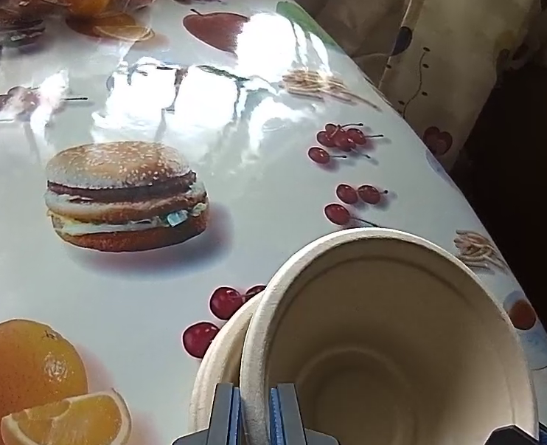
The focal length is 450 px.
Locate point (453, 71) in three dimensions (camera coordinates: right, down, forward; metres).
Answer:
(0.240, -0.207, 0.550)

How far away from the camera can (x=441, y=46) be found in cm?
53.9

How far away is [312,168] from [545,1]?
0.76m

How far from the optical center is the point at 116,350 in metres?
0.19

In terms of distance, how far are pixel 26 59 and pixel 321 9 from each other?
60.9 cm

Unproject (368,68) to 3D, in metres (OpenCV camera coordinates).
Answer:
(0.166, -0.271, 0.748)

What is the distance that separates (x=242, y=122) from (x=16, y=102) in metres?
0.16

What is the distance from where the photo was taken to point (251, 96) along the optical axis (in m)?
0.36

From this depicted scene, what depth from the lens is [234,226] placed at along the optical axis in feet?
0.87

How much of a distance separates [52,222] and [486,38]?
1.805ft

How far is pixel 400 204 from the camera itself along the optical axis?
34.3cm

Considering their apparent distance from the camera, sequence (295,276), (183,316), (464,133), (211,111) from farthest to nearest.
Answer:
(464,133) → (211,111) → (183,316) → (295,276)

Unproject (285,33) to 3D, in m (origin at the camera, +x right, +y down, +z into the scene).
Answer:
(0.015, -0.201, 0.453)

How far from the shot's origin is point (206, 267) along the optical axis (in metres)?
0.24

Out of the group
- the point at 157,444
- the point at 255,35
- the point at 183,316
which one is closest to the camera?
the point at 157,444

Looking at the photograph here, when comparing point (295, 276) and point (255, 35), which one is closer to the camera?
point (295, 276)

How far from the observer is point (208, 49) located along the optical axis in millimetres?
389

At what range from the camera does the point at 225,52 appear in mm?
395

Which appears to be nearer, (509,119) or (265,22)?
(265,22)

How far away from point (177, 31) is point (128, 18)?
0.05m

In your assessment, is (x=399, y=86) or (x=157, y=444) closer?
(x=157, y=444)

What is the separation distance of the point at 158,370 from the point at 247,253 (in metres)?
0.09

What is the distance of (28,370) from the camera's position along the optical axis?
6.48 inches
